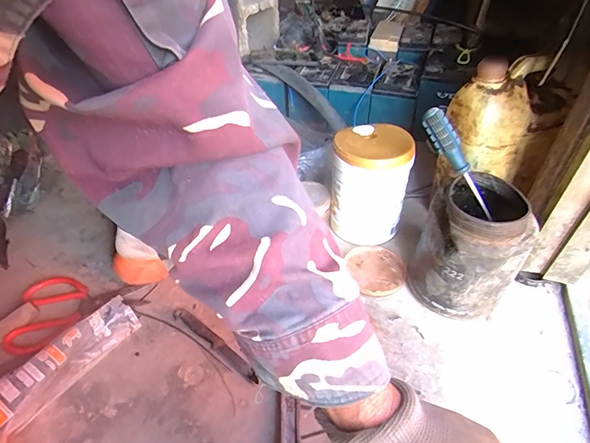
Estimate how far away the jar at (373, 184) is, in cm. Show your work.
Edges: (373, 123), (372, 245)
Physical span across the view ~ 21.1 cm
Span in pixels = sqrt((373 - 372)**2 + (245 - 123)**2) = 122 px
Focal length ~ 370 px
Depth = focal length * physical span / span in pixels = 370 * 21.1 / 122 = 64.0 cm
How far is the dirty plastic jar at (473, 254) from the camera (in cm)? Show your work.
Edges: (503, 180), (437, 313)
Physical span across the view ~ 21.2 cm
Span in pixels = sqrt((503 - 437)**2 + (313 - 180)**2) = 148 px
Depth = focal length * physical span / span in pixels = 370 * 21.2 / 148 = 53.0 cm
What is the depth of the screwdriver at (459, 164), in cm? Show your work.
Edges: (428, 109), (490, 221)
Physical span across the view ~ 17.4 cm
Span in pixels = sqrt((490 - 428)**2 + (221 - 109)**2) = 128 px
Depth = focal length * physical span / span in pixels = 370 * 17.4 / 128 = 50.3 cm
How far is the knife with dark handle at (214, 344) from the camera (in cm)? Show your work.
Edges: (176, 309), (259, 381)
Physical span across the view ~ 15.7 cm
Span in pixels = sqrt((259 - 176)**2 + (381 - 309)**2) = 110 px
Depth = focal length * physical span / span in pixels = 370 * 15.7 / 110 = 52.8 cm
